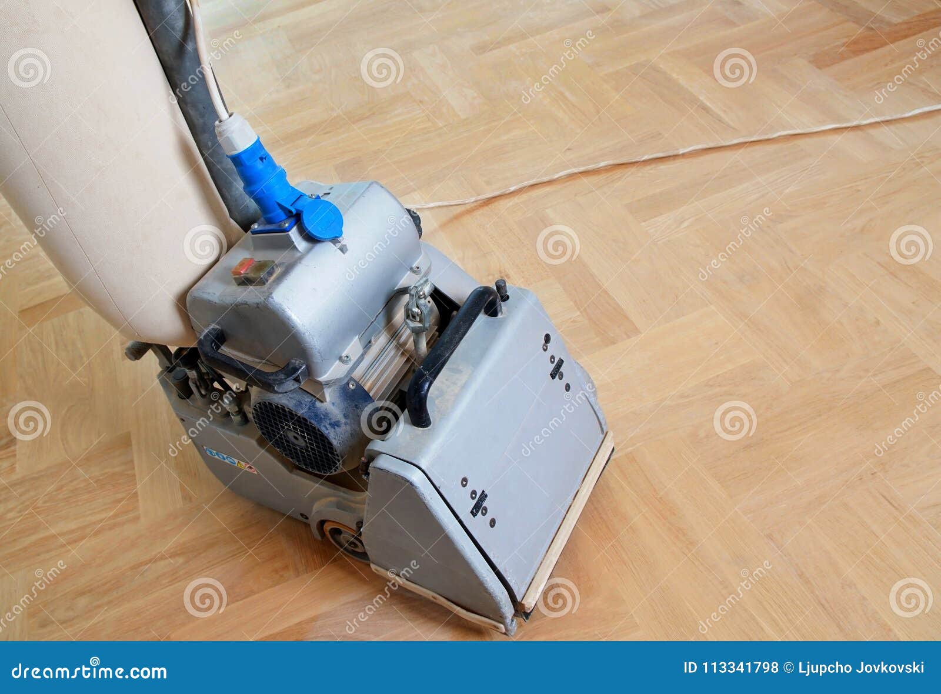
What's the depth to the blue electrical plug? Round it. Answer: 1.3 meters
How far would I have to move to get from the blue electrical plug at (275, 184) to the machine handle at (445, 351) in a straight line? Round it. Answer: 0.3 meters
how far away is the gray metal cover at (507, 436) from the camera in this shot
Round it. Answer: 1.4 meters
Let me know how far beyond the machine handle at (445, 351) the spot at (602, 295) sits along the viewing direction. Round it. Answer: 0.5 meters
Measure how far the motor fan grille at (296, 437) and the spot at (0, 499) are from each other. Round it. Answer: 0.6 meters
